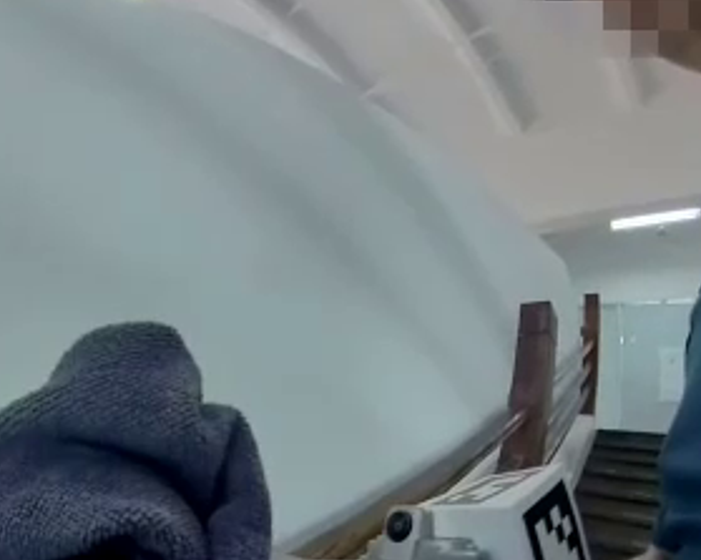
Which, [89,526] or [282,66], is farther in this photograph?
[282,66]

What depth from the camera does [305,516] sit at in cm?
59.9

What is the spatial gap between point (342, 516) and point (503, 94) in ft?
18.07

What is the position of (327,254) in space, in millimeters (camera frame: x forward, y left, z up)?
(764, 42, 49)

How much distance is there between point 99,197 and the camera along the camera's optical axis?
0.42m

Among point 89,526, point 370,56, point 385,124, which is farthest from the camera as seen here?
point 370,56

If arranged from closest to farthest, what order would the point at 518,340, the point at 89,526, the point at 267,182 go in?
the point at 89,526
the point at 267,182
the point at 518,340

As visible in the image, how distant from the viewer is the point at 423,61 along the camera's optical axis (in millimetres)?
4677

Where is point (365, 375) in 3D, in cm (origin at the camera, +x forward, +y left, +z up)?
(79.7, -3.7, -19.5)

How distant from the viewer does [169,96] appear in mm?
544

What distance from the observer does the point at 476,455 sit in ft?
3.11

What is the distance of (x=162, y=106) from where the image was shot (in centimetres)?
52.9

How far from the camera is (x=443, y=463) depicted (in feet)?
3.00

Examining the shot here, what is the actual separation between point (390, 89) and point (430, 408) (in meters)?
4.80

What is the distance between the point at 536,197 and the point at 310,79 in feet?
18.15

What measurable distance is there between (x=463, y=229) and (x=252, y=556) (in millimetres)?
1369

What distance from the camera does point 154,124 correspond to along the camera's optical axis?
1.684ft

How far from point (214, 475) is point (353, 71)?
5360mm

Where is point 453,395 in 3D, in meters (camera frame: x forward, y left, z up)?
(1.127, -0.312, -0.323)

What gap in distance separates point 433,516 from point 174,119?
60.3cm

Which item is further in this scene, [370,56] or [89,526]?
[370,56]

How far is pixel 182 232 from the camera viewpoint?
51.4 cm

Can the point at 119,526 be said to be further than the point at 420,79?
No
